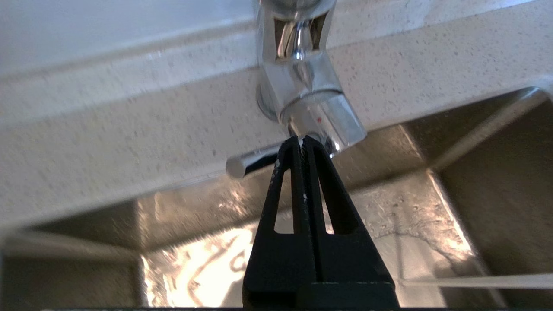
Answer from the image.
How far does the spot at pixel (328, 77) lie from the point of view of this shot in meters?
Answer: 0.186m.
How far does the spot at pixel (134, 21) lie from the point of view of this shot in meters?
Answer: 0.211m.
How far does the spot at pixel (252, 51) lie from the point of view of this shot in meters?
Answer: 0.271m.
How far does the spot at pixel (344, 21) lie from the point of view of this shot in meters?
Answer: 0.277m.
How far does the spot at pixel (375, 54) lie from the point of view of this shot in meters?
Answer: 0.307m.
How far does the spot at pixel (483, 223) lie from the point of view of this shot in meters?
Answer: 0.393m.
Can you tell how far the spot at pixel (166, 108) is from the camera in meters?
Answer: 0.276m.
